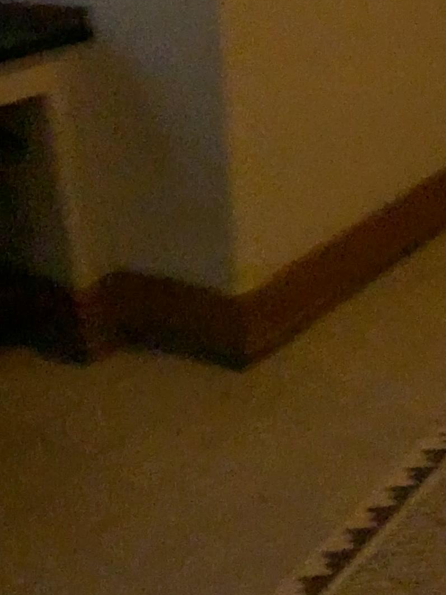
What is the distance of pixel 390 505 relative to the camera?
1964mm

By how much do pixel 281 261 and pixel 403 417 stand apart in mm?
591

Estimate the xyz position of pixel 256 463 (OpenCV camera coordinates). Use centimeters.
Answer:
(8, 39, 213)

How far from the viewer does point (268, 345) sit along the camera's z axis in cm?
254

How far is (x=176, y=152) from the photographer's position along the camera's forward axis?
7.62 feet

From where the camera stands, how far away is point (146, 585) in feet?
6.00

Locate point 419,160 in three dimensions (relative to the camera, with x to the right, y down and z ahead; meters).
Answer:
(0.68, -0.47, 3.05)

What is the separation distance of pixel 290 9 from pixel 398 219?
0.96 meters

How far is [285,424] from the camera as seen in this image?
225 cm

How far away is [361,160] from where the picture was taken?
2760 millimetres

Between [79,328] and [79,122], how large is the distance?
58 centimetres

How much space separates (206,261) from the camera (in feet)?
7.97

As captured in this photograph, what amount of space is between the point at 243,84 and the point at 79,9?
464 mm

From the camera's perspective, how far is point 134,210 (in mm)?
2471

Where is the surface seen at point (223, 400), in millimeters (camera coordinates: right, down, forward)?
(0, 267, 2368)

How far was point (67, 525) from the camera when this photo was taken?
6.55 feet
